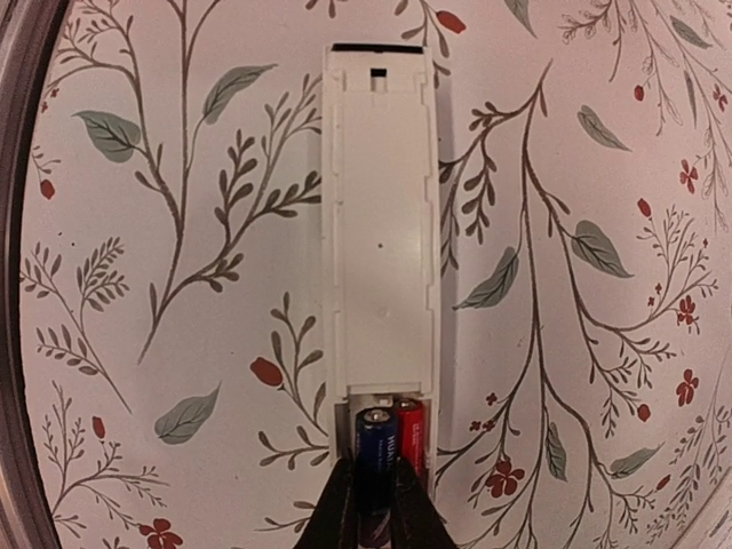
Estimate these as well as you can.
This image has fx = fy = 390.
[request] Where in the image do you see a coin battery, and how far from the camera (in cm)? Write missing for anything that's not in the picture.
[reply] missing
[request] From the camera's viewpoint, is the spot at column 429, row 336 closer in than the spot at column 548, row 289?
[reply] Yes.
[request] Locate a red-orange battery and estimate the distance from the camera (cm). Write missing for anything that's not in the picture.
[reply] column 408, row 432, 9.3 centimeters
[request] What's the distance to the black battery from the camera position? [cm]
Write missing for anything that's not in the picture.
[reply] 8.7 centimeters.
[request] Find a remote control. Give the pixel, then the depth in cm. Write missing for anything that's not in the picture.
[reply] column 380, row 229, 9.2 centimeters
